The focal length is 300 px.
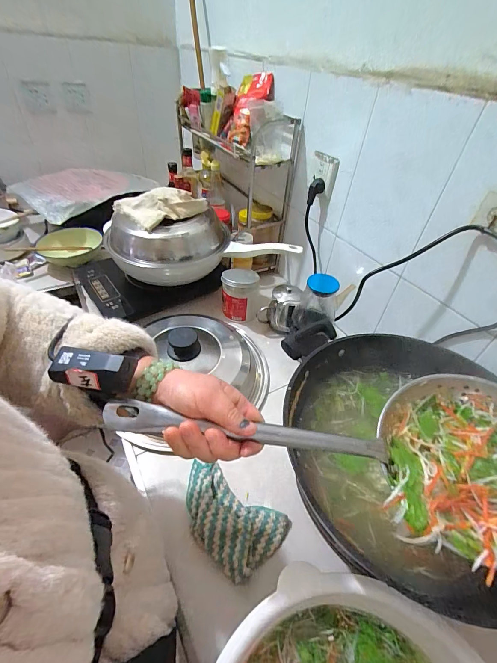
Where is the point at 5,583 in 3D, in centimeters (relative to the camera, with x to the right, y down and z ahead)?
(-11.2, 11.6, 14.0)

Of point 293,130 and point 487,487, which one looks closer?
point 487,487

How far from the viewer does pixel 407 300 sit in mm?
651

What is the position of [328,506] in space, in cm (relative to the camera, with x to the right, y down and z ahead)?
(10.8, 23.5, 40.9)

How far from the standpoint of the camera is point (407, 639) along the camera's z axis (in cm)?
35.1

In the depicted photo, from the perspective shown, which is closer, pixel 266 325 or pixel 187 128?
pixel 266 325

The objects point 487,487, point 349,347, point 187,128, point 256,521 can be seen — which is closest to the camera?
point 487,487

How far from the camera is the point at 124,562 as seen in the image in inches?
11.42

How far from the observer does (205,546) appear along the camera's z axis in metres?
0.452

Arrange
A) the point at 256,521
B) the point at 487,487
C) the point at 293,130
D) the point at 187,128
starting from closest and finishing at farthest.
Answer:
the point at 487,487, the point at 256,521, the point at 293,130, the point at 187,128

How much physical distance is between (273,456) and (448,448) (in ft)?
0.998

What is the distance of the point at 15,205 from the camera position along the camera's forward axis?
123.2cm

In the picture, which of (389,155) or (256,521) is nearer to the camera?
(256,521)

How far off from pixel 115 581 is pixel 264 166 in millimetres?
835

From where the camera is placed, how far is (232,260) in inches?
36.83

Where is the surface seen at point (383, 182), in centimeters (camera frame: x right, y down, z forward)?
(28.1, -31.1, 63.6)

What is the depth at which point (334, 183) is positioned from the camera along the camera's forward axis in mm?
729

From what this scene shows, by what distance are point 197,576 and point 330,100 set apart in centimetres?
92.0

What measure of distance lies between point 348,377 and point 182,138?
104.9 centimetres

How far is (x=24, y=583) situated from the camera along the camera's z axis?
5.89 inches

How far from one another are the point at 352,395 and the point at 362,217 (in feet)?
1.368

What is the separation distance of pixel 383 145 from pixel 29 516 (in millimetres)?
753

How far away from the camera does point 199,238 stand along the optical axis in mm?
788
